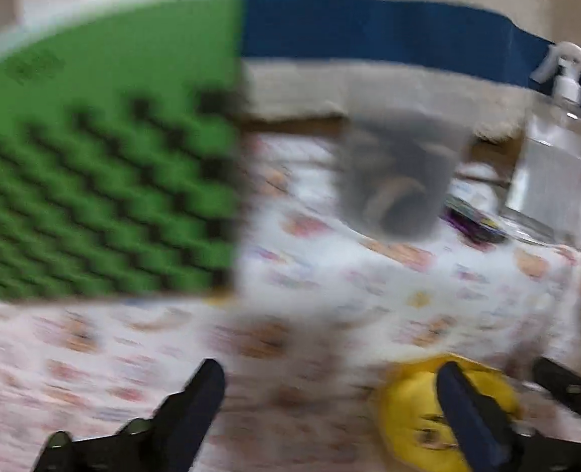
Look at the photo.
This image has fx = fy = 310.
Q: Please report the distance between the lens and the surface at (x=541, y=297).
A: 21.3 centimetres.
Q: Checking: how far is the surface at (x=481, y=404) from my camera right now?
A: 6.8 centimetres.
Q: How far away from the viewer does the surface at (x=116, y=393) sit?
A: 19.7 centimetres.
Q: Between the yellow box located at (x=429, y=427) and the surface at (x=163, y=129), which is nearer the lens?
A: The surface at (x=163, y=129).
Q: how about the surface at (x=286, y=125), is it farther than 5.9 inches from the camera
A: Yes.
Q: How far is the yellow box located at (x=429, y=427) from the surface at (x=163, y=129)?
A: 25.3 centimetres.
